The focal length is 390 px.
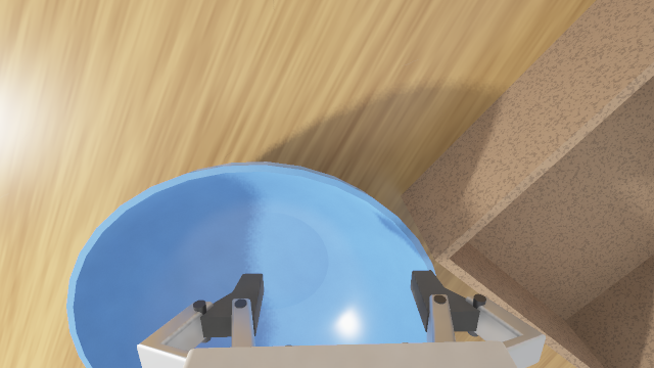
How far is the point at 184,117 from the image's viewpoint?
212 mm

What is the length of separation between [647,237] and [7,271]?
1.380 ft

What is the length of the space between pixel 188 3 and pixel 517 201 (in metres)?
0.22

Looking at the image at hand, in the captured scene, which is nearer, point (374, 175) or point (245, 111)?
point (245, 111)

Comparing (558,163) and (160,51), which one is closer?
(160,51)

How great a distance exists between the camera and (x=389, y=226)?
19.7 cm

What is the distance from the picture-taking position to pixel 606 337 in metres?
0.26

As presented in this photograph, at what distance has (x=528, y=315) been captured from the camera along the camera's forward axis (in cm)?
20.9

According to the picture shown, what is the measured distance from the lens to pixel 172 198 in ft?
0.64

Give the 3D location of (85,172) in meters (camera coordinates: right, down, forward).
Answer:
(-0.139, -0.007, 0.222)

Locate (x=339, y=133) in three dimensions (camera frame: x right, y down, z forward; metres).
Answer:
(0.007, -0.029, 0.222)

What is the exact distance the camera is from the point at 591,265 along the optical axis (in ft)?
0.88

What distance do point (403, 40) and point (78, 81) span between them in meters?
0.17

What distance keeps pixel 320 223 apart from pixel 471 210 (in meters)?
0.09

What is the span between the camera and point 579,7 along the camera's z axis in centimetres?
20.2

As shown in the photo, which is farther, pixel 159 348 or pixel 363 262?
pixel 363 262

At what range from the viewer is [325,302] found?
0.866 ft

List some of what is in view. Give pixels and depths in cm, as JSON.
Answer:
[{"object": "bowl", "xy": [236, 231], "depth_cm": 24.0}, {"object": "bin", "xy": [572, 208], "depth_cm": 24.9}]
